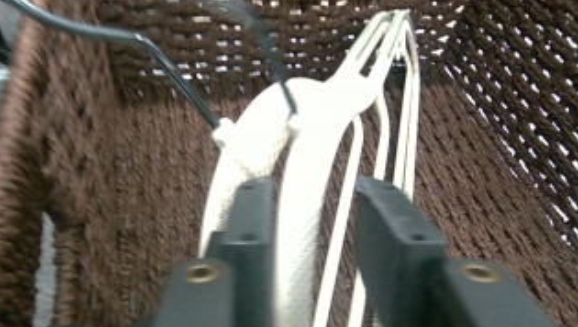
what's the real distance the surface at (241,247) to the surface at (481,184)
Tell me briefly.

Best guess: 21.9 cm.

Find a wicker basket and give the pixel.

(556,127)

